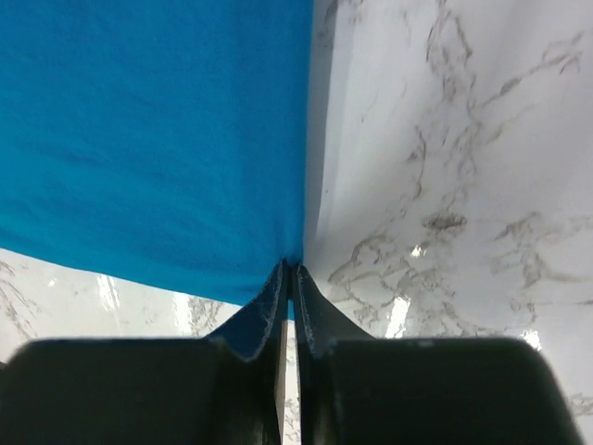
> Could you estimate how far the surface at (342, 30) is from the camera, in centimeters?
About 10.4 cm.
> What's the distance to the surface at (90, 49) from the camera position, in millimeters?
About 133 mm.
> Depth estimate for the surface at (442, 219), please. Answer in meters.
About 0.123 m.
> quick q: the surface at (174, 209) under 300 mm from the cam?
Yep.
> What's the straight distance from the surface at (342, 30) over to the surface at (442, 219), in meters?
About 0.068 m.
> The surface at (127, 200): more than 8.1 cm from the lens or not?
Yep.
